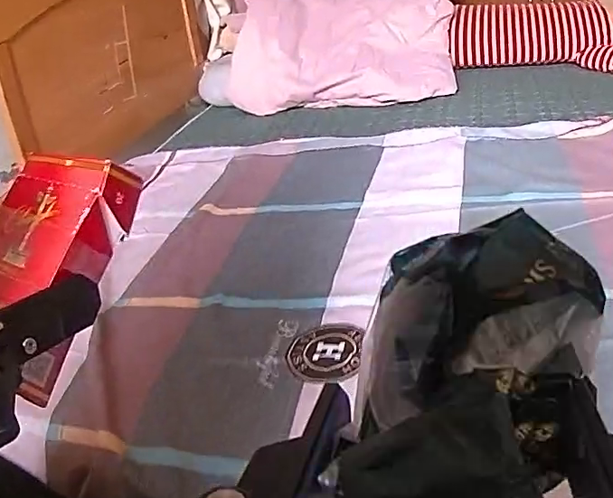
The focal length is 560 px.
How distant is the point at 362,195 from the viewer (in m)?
0.75

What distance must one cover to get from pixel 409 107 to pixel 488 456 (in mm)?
1009

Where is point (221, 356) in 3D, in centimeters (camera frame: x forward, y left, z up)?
(53.0, 8.6, -10.2)

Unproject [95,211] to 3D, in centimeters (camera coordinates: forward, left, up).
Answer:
(18.9, 7.6, 1.3)

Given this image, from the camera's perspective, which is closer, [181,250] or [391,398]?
[391,398]

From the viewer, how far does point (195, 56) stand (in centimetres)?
133.7

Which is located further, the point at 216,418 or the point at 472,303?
the point at 216,418

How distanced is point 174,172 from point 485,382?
93.7cm

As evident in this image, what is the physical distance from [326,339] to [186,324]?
6.47 inches

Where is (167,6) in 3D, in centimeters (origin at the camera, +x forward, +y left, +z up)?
(119.8, 35.5, 55.4)

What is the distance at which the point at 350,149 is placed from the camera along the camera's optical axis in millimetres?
895

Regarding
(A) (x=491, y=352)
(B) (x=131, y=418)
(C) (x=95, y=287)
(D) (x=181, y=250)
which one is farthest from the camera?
(D) (x=181, y=250)

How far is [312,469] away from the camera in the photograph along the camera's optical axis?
91 millimetres

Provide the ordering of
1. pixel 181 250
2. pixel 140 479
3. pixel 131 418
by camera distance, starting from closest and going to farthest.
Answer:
1. pixel 140 479
2. pixel 131 418
3. pixel 181 250

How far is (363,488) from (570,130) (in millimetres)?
838

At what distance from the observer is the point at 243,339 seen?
0.54 meters

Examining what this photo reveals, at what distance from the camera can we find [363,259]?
2.011ft

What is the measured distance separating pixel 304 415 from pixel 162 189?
1.926ft

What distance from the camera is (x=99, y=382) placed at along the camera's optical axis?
1.748 ft

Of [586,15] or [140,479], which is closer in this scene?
[140,479]

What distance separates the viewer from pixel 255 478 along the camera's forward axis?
0.293ft

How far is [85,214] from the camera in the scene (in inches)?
7.29
